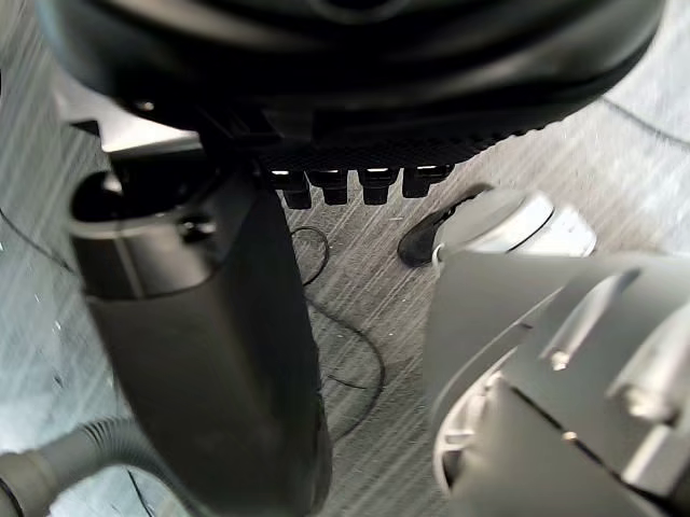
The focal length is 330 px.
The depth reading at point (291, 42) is 4 centimetres.
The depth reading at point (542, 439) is 10 centimetres.
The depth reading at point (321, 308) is 64 centimetres.
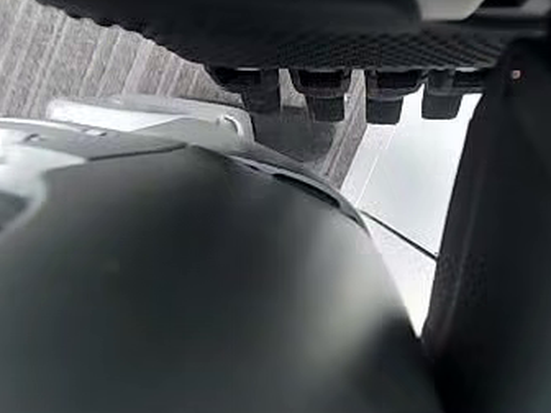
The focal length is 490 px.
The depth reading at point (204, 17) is 7 centimetres.
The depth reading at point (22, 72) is 59 centimetres.
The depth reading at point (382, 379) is 7 centimetres.
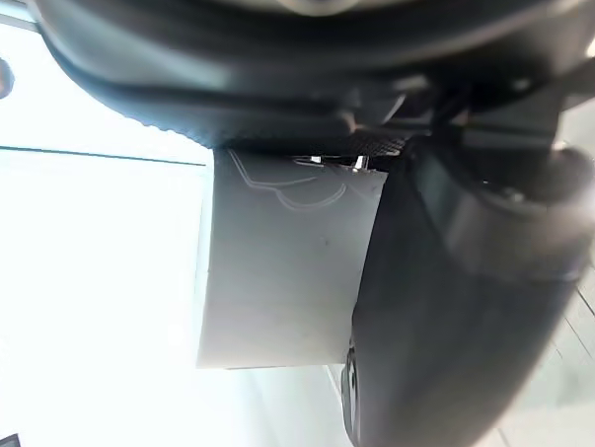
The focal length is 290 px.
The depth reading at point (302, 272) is 7 centimetres.
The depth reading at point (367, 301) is 6 centimetres.
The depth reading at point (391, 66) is 5 centimetres.
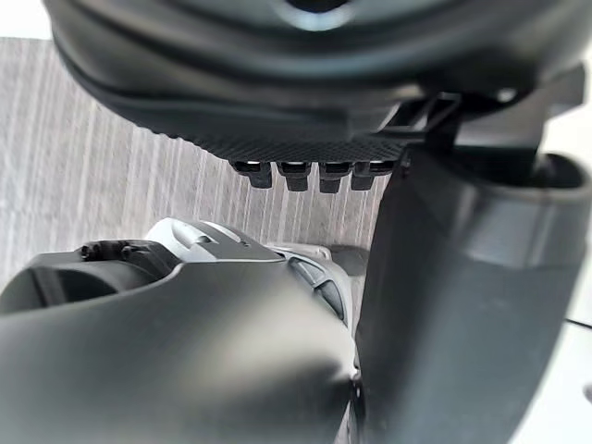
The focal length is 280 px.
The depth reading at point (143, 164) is 63 centimetres.
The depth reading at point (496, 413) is 5 centimetres.
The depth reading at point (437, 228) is 5 centimetres.
